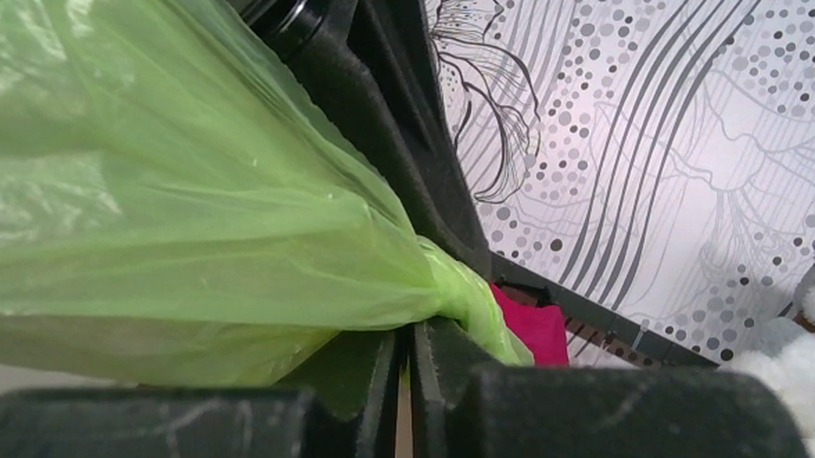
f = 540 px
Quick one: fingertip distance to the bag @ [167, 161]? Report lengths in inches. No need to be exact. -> 3
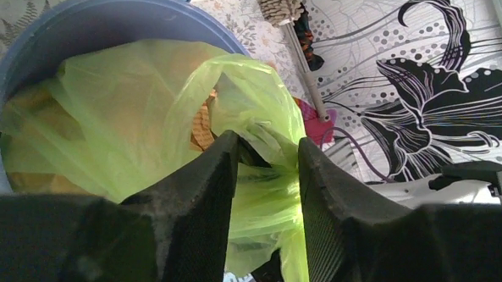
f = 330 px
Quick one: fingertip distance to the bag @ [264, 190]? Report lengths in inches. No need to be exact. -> 1
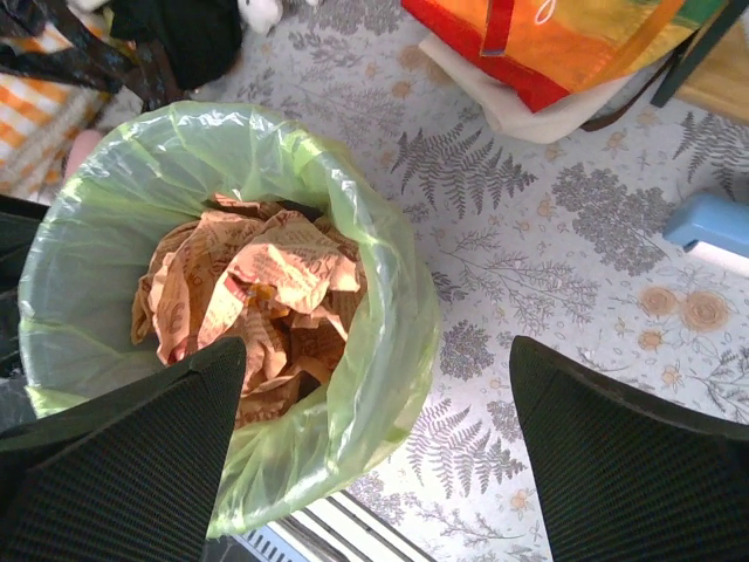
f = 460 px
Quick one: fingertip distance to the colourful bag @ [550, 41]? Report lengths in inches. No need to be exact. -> 16
